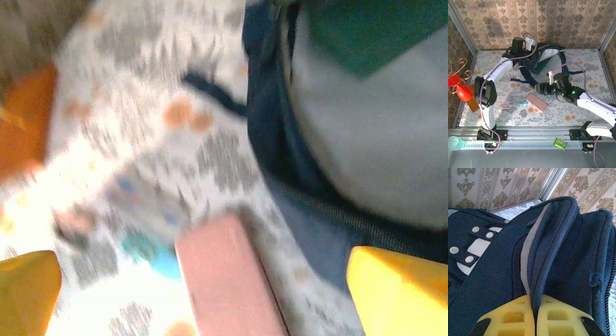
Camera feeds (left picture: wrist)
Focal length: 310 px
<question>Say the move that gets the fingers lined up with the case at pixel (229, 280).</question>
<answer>2.4 centimetres to the right, 13.3 centimetres down</answer>
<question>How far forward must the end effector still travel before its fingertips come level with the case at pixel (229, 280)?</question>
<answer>about 11.1 centimetres</answer>
